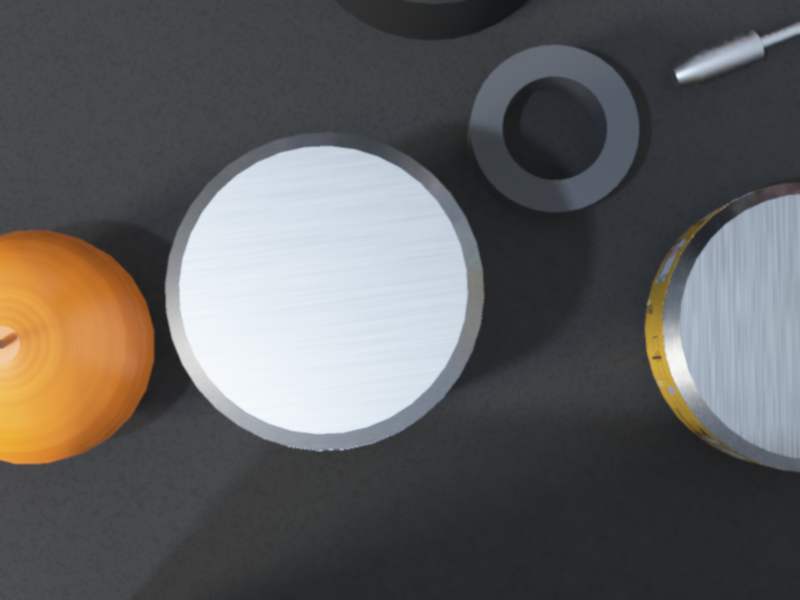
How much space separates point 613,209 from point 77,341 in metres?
0.17

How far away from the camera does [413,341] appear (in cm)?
28.4

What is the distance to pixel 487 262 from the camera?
0.40 meters

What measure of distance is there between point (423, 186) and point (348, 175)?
1.7cm

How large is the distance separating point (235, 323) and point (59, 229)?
135 millimetres

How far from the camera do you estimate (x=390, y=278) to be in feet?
0.93

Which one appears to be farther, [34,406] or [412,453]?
[412,453]

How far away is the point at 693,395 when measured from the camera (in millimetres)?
359

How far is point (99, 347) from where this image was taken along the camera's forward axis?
1.113 feet

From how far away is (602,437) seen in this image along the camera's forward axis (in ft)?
1.28

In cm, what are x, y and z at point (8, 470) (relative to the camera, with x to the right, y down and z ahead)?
(-12.3, 5.4, 39.1)

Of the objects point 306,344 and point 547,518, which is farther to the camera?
point 547,518

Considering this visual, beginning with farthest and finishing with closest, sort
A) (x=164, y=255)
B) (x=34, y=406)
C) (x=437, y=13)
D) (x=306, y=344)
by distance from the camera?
(x=164, y=255) > (x=437, y=13) > (x=34, y=406) > (x=306, y=344)

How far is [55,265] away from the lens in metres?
0.34

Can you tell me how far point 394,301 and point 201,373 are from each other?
0.155 feet

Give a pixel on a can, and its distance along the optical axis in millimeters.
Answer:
(324,291), 284 millimeters

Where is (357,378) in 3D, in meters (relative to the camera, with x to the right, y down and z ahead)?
(-0.010, 0.018, 0.283)

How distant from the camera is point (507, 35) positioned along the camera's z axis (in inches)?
15.72
